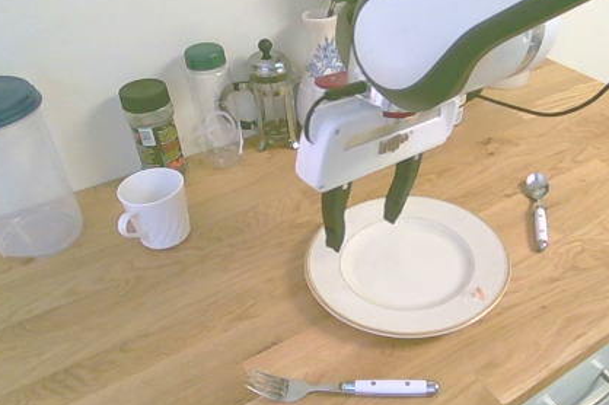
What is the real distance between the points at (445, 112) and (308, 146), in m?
0.174
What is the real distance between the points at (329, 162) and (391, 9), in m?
0.185
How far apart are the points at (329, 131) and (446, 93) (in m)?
0.150
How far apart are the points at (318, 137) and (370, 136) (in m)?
0.063
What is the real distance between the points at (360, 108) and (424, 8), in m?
0.180
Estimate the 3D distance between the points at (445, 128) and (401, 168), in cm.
6.5
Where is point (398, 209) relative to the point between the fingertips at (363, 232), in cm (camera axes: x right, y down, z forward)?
4.0, -2.7, 0.7
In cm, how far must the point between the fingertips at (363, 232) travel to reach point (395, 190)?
6.1
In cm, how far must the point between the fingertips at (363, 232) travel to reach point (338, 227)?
6.5
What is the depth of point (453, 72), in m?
0.364
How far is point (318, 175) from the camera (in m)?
0.519
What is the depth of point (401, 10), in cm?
36.2
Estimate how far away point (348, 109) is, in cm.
51.9
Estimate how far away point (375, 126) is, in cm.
54.1
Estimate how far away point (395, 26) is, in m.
0.365
